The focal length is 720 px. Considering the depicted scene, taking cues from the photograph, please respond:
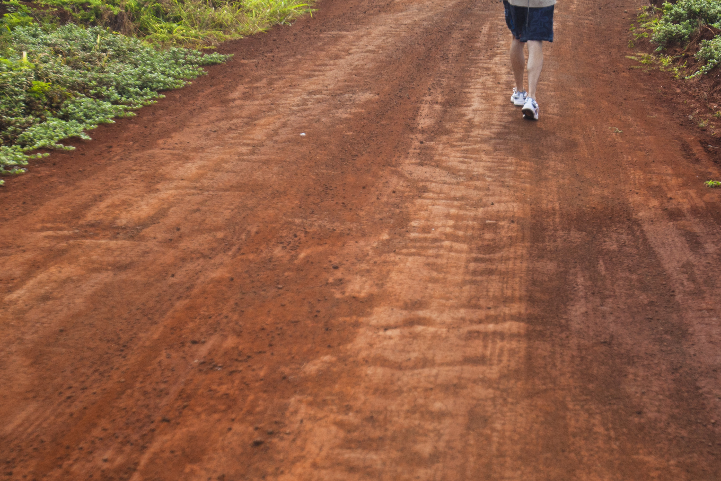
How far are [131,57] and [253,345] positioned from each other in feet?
18.9

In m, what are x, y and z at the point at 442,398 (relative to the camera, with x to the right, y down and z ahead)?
(0.37, 0.72, 3.21)

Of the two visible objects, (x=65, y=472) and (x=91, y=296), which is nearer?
(x=65, y=472)

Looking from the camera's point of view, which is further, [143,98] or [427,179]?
[143,98]

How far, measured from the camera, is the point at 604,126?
22.5 ft

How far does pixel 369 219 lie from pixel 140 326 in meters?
1.77

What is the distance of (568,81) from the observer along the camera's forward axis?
8.23 metres

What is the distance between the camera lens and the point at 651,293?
159 inches

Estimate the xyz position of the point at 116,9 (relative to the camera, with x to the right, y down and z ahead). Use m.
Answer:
(-3.10, -2.94, 9.58)

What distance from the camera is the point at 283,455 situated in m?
2.91

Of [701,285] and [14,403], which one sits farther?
[701,285]

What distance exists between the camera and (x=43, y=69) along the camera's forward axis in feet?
23.5

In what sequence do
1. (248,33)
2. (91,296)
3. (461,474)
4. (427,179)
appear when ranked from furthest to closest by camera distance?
(248,33) → (427,179) → (91,296) → (461,474)

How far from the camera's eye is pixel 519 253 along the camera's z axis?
14.7 feet

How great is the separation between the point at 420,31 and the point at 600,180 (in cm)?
549

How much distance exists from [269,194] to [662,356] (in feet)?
9.82

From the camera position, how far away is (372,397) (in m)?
3.21

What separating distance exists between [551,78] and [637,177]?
117 inches

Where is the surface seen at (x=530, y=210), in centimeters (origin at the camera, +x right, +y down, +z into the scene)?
(123, -22, 508)

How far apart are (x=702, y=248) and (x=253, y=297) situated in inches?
114

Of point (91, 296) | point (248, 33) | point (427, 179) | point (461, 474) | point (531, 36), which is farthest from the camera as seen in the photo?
point (248, 33)

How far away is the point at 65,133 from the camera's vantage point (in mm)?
6450

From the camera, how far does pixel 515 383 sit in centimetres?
330
